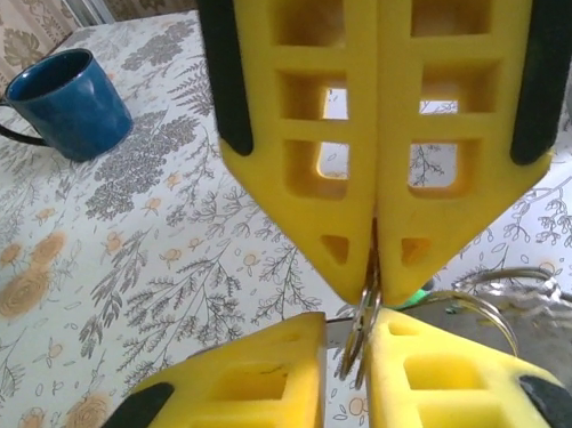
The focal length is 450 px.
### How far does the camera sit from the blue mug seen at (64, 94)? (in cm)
40.9

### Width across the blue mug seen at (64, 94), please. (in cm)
11.7

